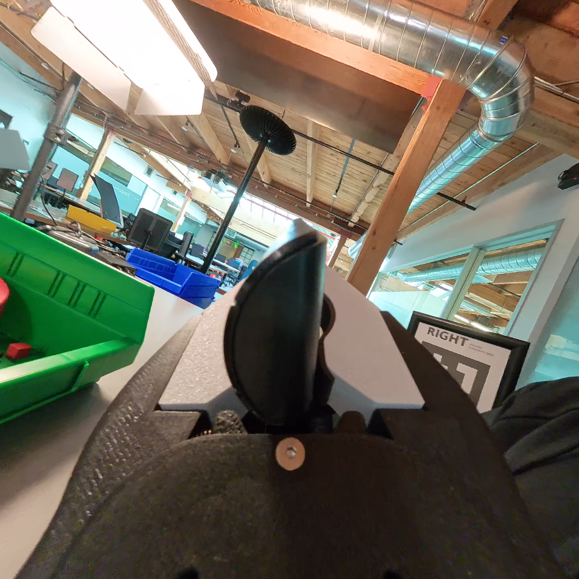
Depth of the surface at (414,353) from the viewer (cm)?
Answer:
7.6 cm.
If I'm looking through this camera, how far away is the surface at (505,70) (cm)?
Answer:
136.9 cm.
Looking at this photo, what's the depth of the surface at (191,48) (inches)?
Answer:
18.1 in.
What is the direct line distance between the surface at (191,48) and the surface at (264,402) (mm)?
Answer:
650 mm.
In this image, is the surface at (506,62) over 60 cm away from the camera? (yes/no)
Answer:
Yes.
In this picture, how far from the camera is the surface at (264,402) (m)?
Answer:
0.069 m.
